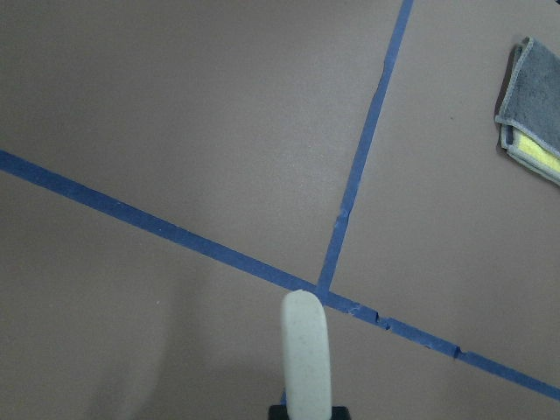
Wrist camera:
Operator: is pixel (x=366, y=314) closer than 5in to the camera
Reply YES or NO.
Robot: NO
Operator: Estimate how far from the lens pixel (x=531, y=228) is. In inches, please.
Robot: 14.3
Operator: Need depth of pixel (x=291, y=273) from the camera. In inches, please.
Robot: 10.5
